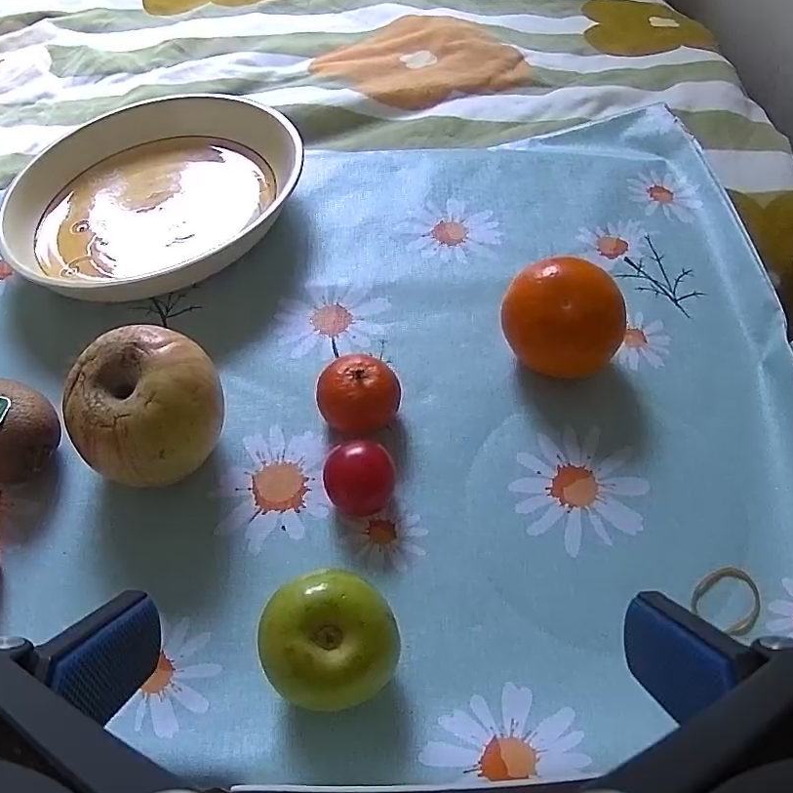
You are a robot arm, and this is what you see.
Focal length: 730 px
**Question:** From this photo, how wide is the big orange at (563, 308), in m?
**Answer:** 0.059 metres wide.

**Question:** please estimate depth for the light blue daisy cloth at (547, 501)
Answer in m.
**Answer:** 0.316 metres from the camera.

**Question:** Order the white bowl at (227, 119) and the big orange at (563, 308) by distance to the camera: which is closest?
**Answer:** Looks like the big orange.

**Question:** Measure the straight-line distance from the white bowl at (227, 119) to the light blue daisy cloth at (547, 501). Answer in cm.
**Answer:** Around 33.5 centimetres.

